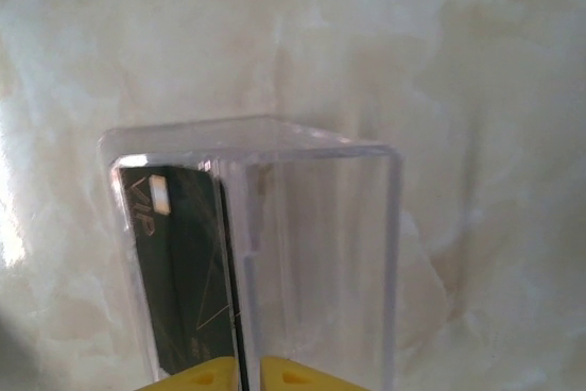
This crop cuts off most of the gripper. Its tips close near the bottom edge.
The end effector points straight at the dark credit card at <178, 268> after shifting 2 cm left and 1 cm up.
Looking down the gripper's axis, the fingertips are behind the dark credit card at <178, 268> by 4 cm.
